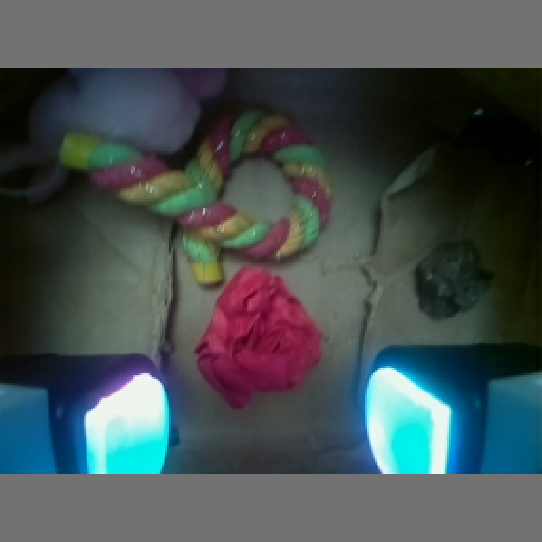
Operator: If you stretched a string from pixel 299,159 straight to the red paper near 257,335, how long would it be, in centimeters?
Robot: 8 centimetres
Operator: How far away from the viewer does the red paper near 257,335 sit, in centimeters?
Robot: 11 centimetres
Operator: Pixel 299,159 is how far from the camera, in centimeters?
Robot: 13 centimetres
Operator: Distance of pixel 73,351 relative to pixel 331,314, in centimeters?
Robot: 13 centimetres
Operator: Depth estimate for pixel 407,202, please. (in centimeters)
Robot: 14 centimetres
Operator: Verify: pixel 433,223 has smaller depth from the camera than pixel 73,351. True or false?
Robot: False
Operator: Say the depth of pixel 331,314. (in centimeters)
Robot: 15 centimetres
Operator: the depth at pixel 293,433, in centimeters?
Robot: 15 centimetres
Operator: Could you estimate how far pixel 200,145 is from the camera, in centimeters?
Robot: 12 centimetres
